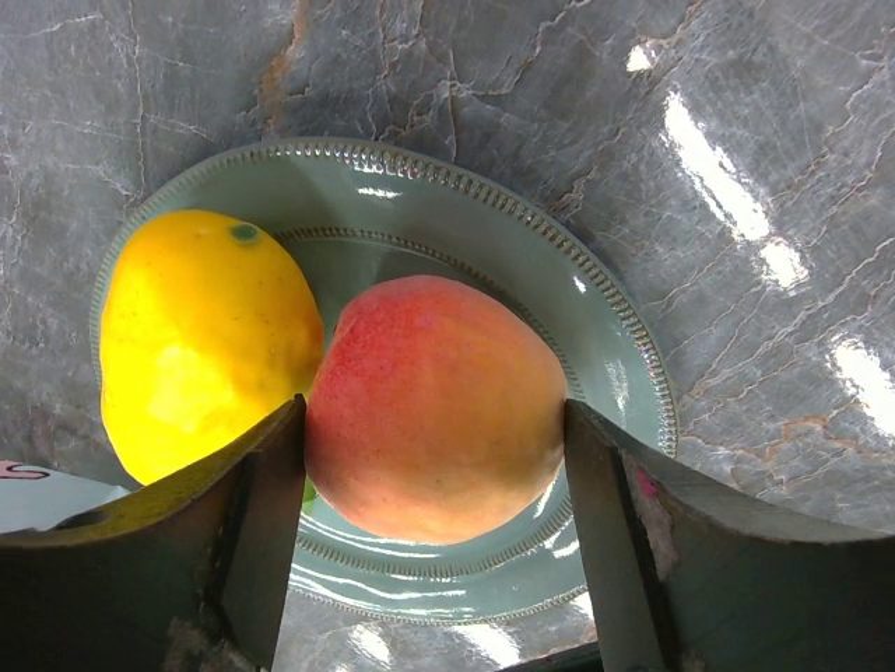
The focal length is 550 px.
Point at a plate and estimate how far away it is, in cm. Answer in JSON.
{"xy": [616, 350], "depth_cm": 16.6}
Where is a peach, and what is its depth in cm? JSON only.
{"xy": [437, 399], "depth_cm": 12.4}
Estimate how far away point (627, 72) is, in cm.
14.4
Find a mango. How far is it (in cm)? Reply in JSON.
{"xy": [196, 336], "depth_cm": 13.5}
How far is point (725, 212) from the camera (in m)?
0.16
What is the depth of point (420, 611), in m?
0.26
